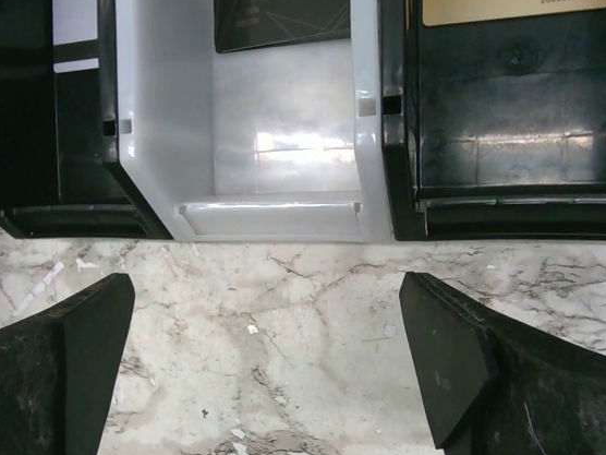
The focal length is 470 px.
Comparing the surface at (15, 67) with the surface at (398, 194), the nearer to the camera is the surface at (398, 194).
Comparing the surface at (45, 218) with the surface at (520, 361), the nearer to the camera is the surface at (520, 361).
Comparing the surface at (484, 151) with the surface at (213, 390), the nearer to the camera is the surface at (484, 151).
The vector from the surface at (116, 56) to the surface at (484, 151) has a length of nineteen centimetres.
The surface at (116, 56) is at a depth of twenty-two centimetres.
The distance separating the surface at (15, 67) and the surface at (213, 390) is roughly twenty-four centimetres.
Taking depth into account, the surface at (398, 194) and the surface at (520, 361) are thirteen centimetres apart.
